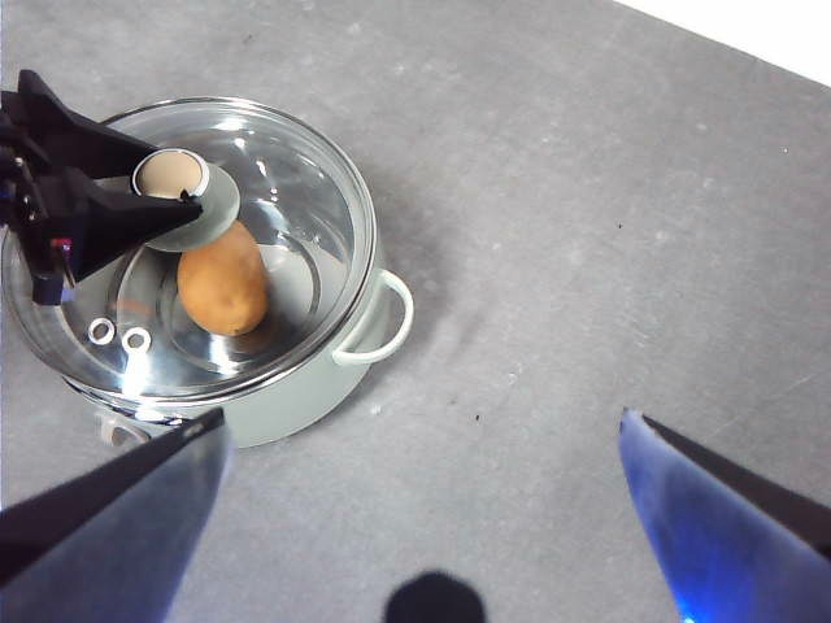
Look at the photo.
(1) Compared with the spot now at the image centre, does the lid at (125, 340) slip out of the picture earlier or later when the camera turns left?
Solution: later
(2) Which side edge, left or right, would the potato leave the frame through if it took the longest horizontal path out?
Solution: right
(3) Is the claim 'the potato is not on the left side of the photo' correct?
Solution: no
(4) For 'the gripper does not have the lid on its ___ side' to be inaccurate in the camera view, which word goes in the blank, left or right?
Solution: left
